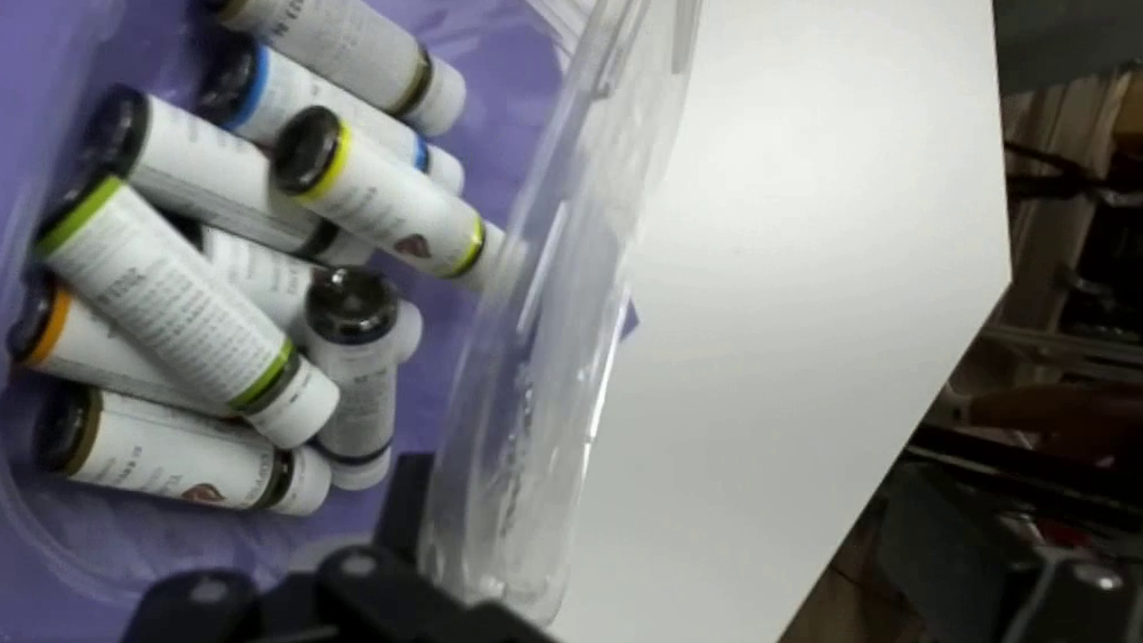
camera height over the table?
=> 23.4 cm
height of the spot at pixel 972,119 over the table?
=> 0.0 cm
